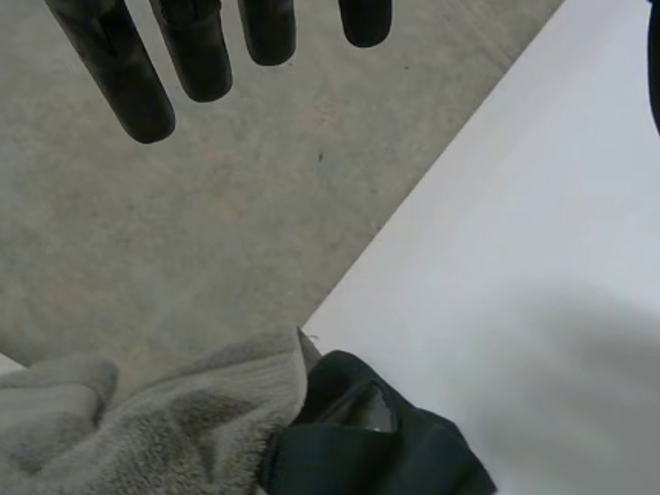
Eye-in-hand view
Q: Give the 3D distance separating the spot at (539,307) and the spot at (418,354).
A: approximately 10.5 cm
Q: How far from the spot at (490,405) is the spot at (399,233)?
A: approximately 32.1 cm
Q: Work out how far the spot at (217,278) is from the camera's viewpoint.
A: approximately 65.9 cm
